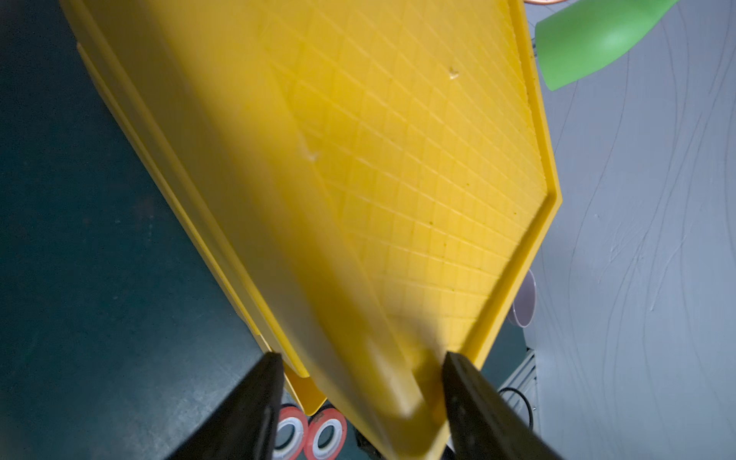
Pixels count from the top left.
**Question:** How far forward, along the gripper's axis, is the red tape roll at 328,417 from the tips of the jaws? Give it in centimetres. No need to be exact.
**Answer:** About 11 centimetres, forward only.

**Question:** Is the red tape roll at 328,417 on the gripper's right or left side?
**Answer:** Left, that's it.

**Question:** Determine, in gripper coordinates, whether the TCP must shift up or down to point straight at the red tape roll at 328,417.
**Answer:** Shift down.

